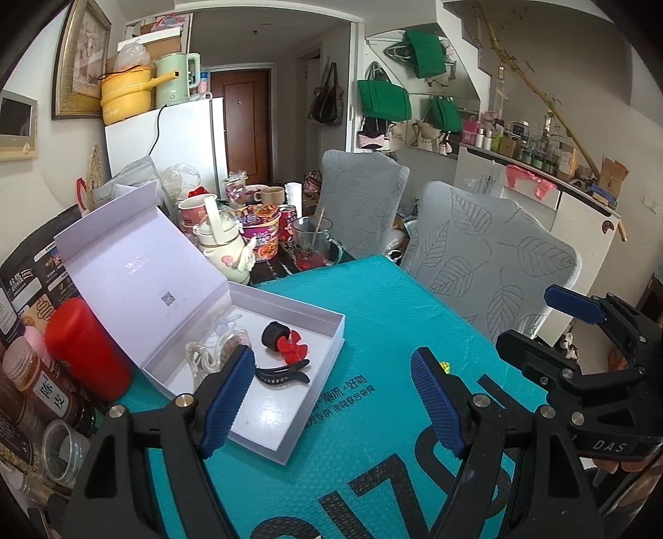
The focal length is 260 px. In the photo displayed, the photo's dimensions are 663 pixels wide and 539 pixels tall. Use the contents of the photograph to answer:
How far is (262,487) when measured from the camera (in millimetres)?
211

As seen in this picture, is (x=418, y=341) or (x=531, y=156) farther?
(x=531, y=156)

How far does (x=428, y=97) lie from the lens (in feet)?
6.04

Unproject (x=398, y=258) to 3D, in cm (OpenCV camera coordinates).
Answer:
(51.3, -16.8, 184.8)

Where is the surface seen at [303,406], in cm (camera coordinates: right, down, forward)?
(-3.0, 14.5, 26.6)

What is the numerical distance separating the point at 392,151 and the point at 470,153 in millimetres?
765

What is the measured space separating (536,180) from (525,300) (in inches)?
39.83

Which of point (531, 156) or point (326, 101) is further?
point (326, 101)

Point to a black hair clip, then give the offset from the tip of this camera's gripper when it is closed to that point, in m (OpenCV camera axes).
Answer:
[286,375], offset (-0.059, 0.095, 0.195)

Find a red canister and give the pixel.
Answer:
(87, 348)

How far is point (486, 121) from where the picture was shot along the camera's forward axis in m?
1.31

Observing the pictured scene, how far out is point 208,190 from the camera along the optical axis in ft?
3.05

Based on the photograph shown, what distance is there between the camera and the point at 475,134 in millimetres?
1279

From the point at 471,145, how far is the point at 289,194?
1384mm

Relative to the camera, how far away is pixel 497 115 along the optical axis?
1279mm

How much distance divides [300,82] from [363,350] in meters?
3.27

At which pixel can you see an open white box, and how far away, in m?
[290,440], 0.243 m

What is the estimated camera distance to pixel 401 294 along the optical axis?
0.49 meters

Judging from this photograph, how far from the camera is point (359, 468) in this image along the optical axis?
23.8cm

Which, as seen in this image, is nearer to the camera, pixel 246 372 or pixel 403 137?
pixel 246 372
